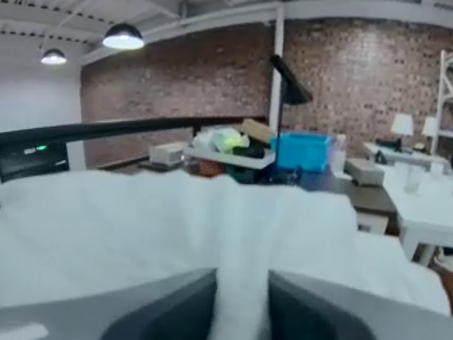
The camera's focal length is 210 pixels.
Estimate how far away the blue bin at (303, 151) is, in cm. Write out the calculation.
Real span: about 24.8 cm
Edges: (279, 149), (328, 154)
Span in the image = sqrt((328 - 279)^2 + (154 - 149)^2) = 49 px
Depth = focal length * real span / span in the image = 210 * 24.8 / 49 = 106.3 cm
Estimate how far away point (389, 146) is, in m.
1.911
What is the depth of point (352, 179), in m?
0.918
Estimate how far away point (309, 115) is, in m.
2.738
